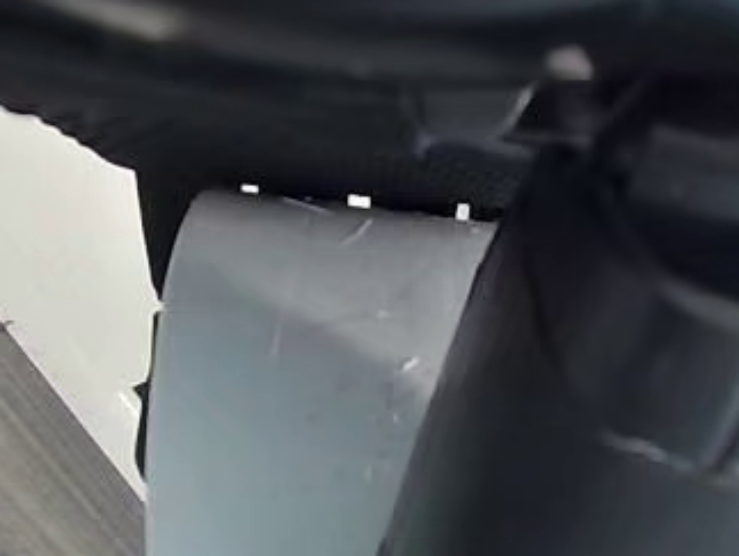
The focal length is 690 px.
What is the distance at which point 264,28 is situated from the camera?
50mm

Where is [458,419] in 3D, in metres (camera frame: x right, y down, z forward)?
(0.008, 0.013, 0.062)

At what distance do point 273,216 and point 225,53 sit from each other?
5.0cm

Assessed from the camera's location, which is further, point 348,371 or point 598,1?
point 348,371

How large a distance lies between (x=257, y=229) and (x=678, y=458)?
6.6 cm

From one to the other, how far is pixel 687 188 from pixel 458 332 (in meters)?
0.025

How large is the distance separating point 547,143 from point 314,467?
4.8cm

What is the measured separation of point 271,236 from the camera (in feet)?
0.325

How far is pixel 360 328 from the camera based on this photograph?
0.090m

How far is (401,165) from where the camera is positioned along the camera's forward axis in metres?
0.094

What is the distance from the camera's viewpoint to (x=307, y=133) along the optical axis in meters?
0.066

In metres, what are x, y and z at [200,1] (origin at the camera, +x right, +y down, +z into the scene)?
(-0.011, -0.018, 0.050)

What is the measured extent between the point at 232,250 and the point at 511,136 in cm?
4.7

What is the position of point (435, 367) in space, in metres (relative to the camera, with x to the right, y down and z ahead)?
(0.008, 0.011, 0.087)

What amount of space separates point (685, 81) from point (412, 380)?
47 mm

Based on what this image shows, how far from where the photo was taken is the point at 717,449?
50 mm

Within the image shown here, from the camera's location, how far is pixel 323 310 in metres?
0.092

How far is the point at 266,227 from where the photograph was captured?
100 mm

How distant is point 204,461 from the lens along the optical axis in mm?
86

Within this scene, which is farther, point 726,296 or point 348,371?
point 348,371

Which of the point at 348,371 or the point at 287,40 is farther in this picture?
the point at 348,371
